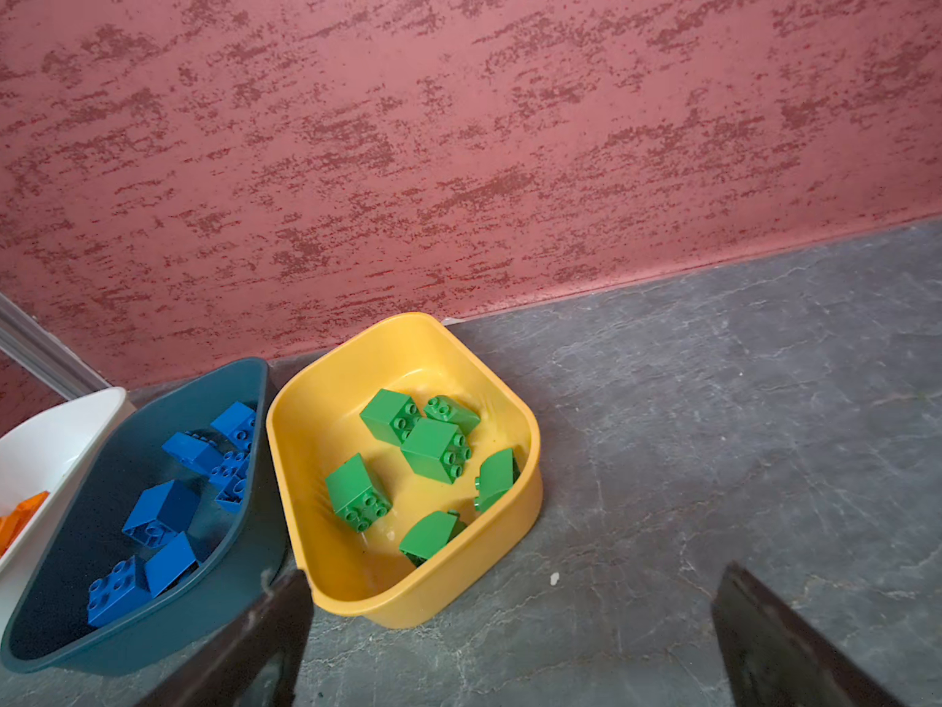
Prompt: If you push the teal container at x=46, y=615 toward the centre of the photo, on which side of it are you, left or right?
[A] left
[B] right
Response: A

Prompt: If your gaze crosses the photo side to side and lands on the blue brick at x=166, y=508 earlier than the green brick at x=390, y=416, which edge is it heading toward, left or right?
[A] left
[B] right
Response: B

Prompt: Which side of the image is free of the teal container at x=46, y=615, left or right?
[A] right
[B] left
Response: A

